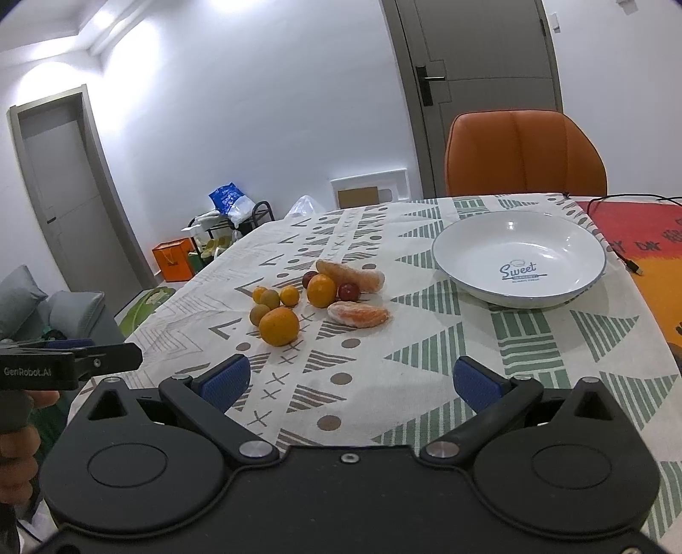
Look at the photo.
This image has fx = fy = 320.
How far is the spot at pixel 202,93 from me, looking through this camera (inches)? 67.3
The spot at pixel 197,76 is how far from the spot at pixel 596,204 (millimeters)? 2287
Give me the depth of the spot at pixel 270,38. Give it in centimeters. 144.5
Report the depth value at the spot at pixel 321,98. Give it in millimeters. 1611
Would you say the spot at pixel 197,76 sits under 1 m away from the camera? No.
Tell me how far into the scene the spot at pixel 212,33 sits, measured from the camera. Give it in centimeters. 145.6
